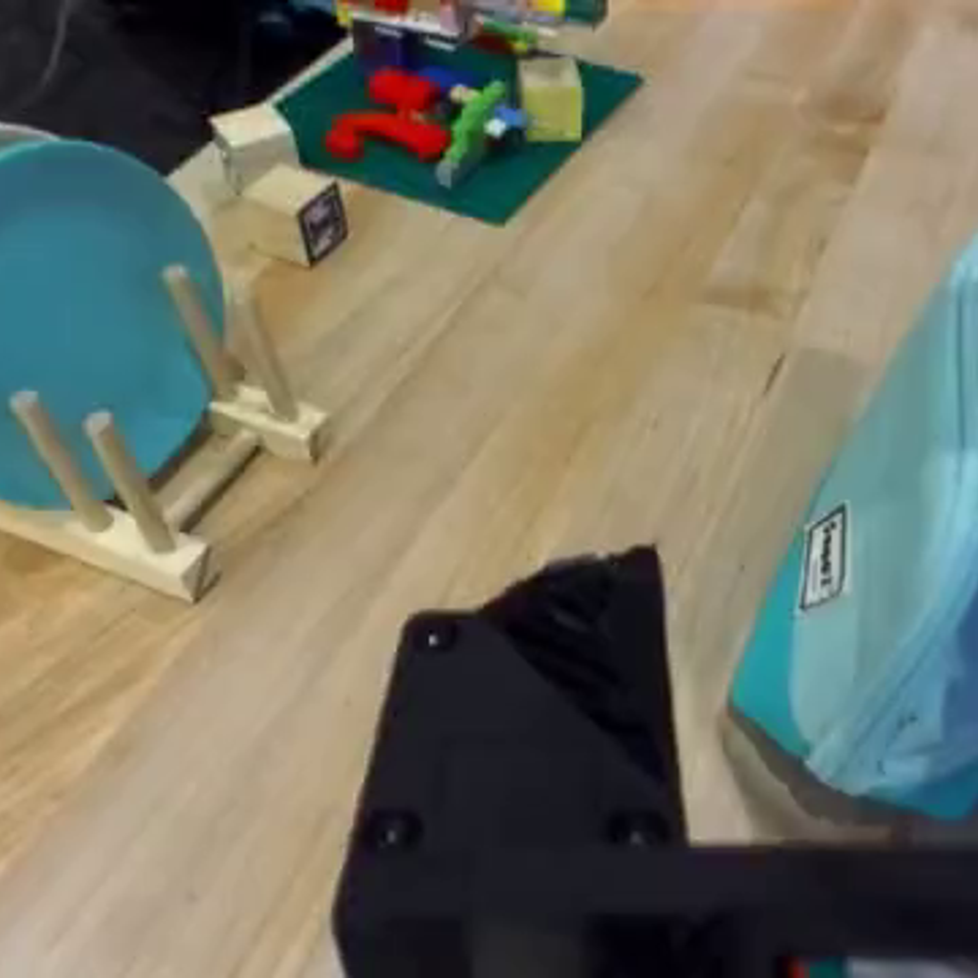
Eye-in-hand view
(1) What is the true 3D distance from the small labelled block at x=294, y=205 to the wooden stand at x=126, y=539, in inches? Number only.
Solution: 7
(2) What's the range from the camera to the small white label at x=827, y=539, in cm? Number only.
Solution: 30
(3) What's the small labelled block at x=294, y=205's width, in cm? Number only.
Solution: 4
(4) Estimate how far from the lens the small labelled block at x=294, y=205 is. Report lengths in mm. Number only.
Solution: 423
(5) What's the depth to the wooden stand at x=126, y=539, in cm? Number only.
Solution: 32
